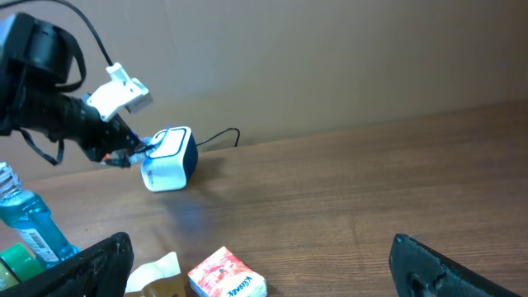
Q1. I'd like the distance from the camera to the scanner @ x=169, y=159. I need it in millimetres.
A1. Maybe 507mm.

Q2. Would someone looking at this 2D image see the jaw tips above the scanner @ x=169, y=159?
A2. No.

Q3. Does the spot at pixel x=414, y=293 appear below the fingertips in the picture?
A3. Yes.

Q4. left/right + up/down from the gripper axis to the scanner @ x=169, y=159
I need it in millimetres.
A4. Shift 177mm to the left and 159mm down.

